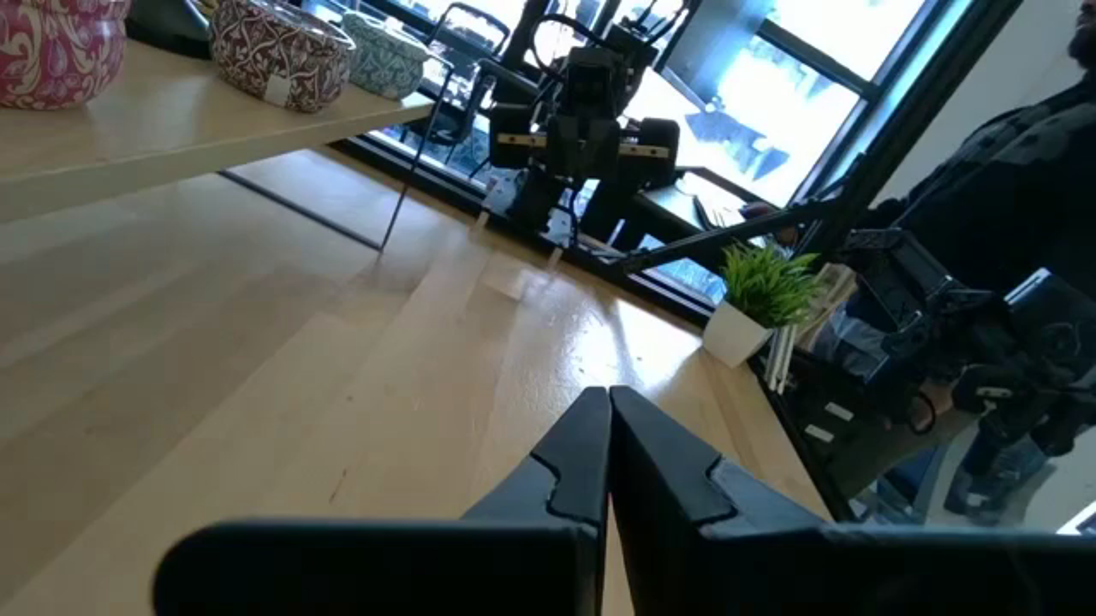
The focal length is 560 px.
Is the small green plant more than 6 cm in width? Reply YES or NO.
YES
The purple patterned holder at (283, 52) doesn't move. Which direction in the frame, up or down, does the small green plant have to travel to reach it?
up
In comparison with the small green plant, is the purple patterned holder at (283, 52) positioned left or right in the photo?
left
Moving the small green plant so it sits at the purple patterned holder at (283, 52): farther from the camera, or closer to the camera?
closer
